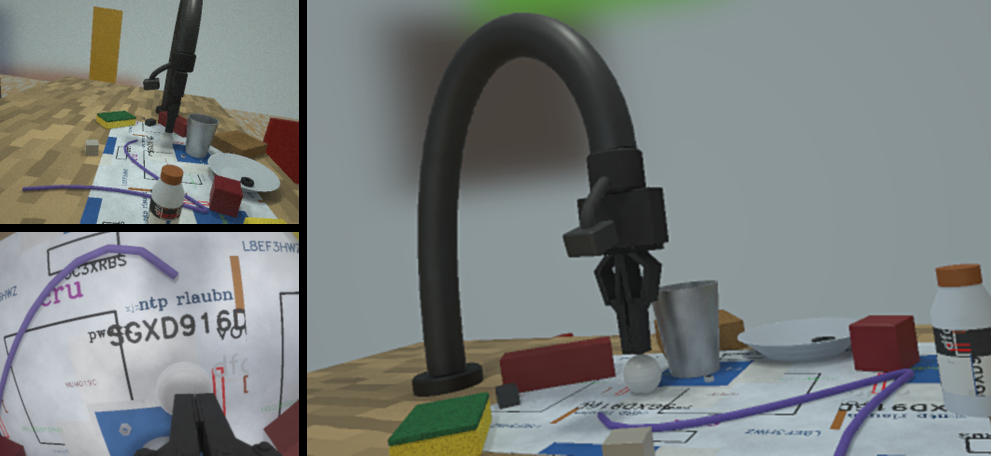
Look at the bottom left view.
(1) Please estimate how far the nut near column 124, row 431 lies from the ball near column 181, row 383. [millimetres]
Solution: 86
(2) What's the camera depth reading for the nut near column 124, row 431, in millimetres?
Solution: 172
(3) What is the distance between the camera and pixel column 91, row 439, in millimetres?
Solution: 180
(4) Give me the depth of pixel column 214, row 366. [millimetres]
Solution: 153
(5) How far away from the viewer does the ball near column 181, row 383 sit, in millimetres?
Solution: 121
(6) From the camera, how far is pixel column 155, row 382, in millimetres?
Solution: 161
(7) Is the gap between the camera and pixel column 223, row 291 smaller than 300 millimetres?
Solution: yes
